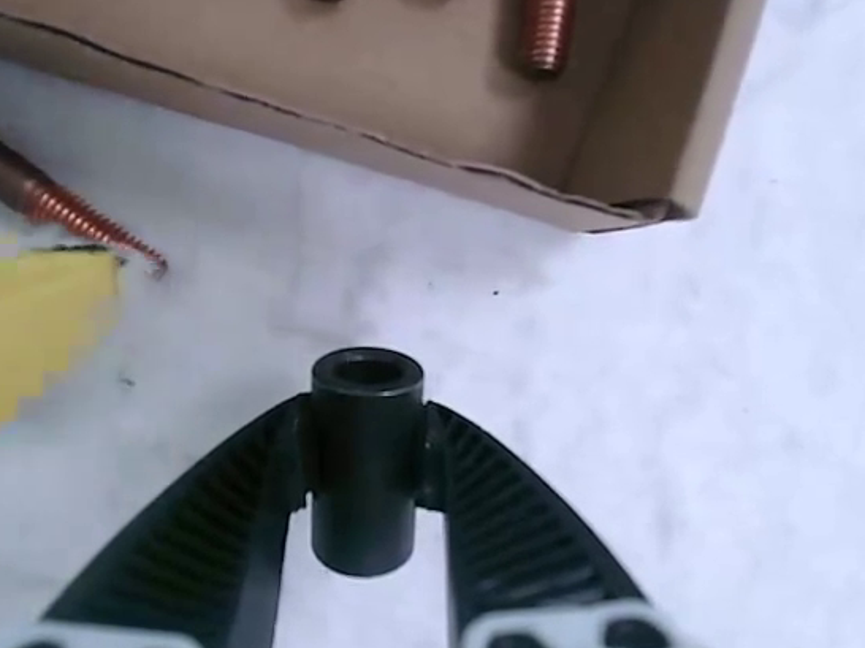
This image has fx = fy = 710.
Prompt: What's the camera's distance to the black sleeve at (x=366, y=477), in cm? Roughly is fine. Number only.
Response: 12

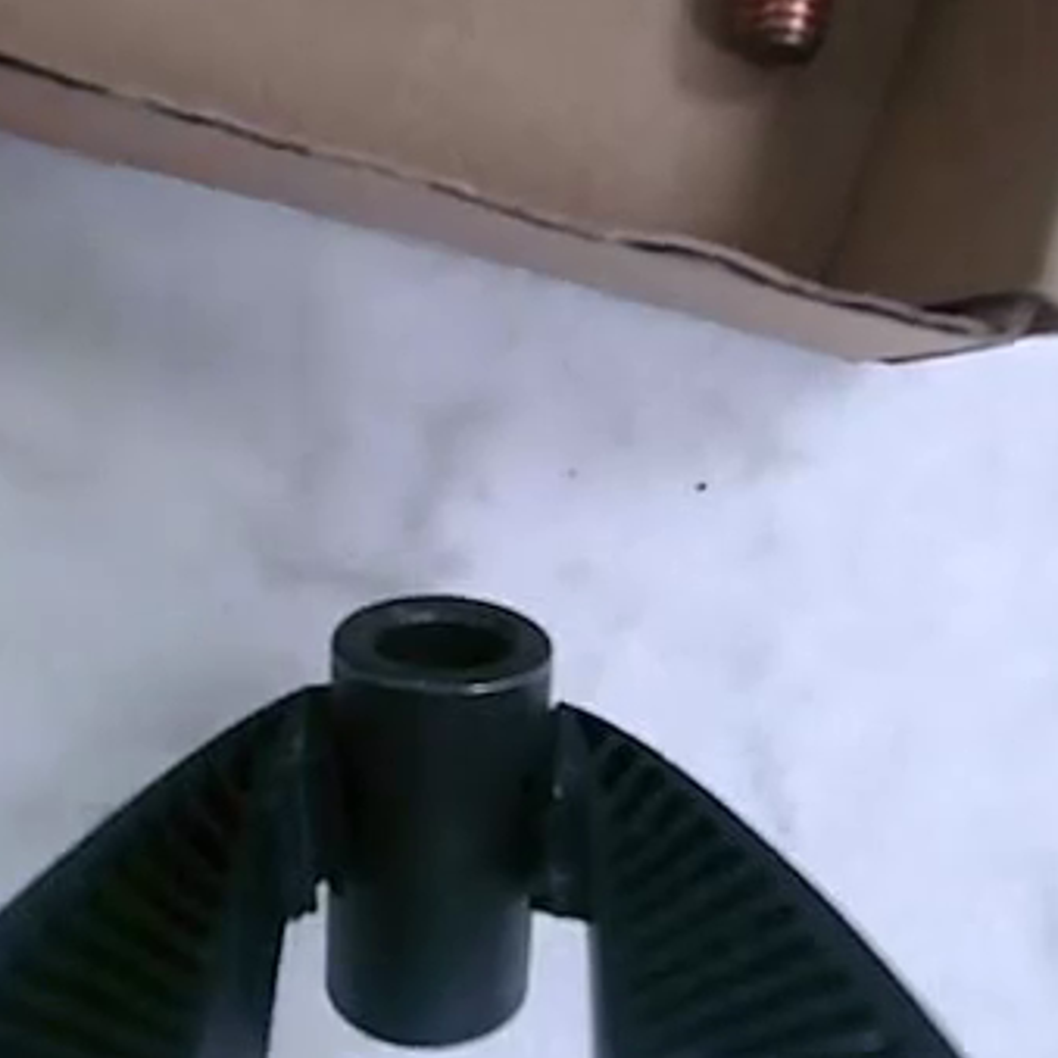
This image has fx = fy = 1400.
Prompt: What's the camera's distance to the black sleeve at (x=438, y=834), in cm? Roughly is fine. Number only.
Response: 12

